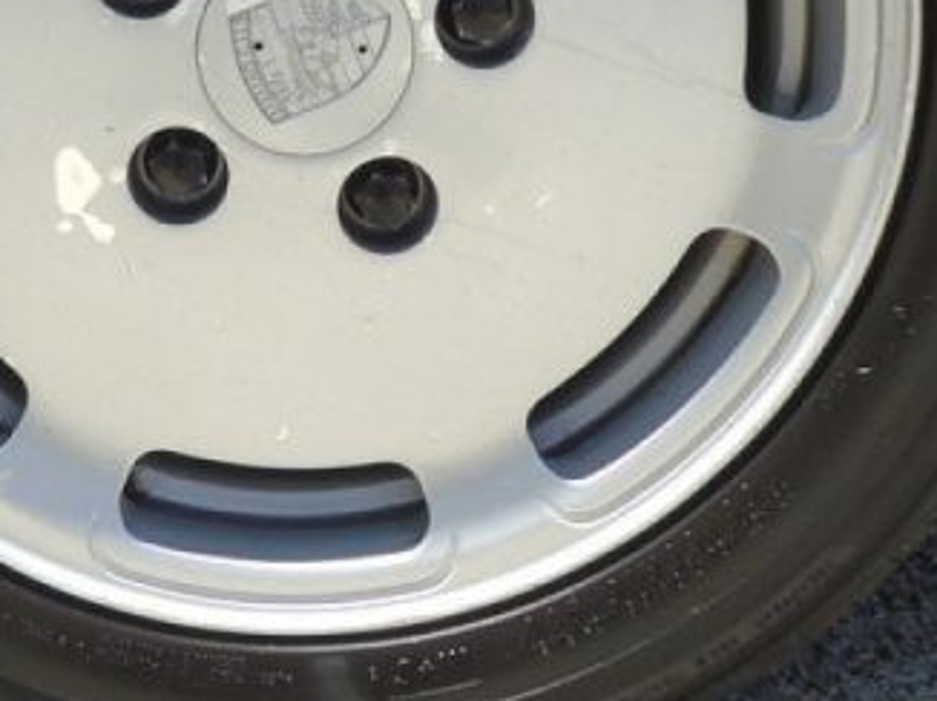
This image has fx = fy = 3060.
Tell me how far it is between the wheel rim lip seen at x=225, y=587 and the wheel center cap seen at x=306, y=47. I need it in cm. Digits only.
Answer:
20.1
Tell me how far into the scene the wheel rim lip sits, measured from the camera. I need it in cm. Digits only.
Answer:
111.6
